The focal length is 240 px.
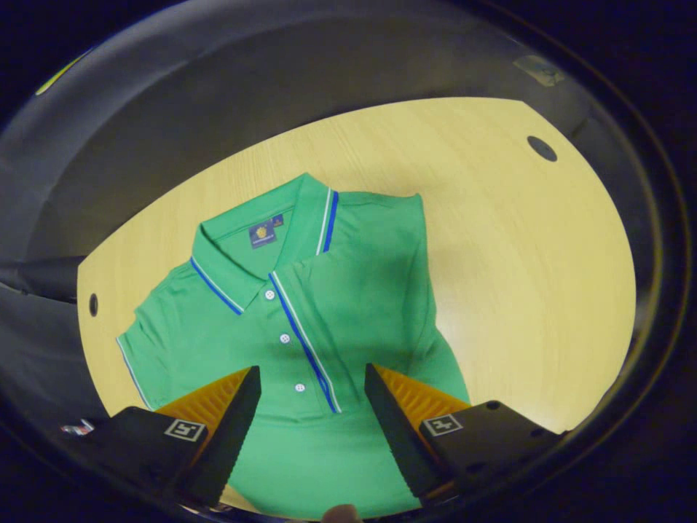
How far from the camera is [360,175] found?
0.744 feet

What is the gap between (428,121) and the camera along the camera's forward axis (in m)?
0.238

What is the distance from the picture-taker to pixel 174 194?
26.3 cm

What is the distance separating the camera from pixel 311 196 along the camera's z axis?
220mm

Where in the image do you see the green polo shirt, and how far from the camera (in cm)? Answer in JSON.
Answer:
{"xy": [302, 320], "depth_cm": 18.9}

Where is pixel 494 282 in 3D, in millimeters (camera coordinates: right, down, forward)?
(135, 20, 182)

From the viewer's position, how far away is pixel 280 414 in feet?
0.551

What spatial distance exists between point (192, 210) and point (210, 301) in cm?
14.2

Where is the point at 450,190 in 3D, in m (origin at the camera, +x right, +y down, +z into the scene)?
(0.105, -0.080, 0.210)

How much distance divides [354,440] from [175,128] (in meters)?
0.426

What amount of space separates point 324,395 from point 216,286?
15.9 centimetres

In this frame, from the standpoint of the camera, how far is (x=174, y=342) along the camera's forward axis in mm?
200

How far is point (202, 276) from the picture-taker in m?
0.213

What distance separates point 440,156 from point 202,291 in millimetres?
311

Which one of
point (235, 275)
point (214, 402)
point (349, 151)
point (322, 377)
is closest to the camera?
point (214, 402)

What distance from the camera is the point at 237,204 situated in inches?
9.38

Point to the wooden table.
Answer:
[513,291]

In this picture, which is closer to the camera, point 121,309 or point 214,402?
point 214,402

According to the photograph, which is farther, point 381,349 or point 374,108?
point 374,108
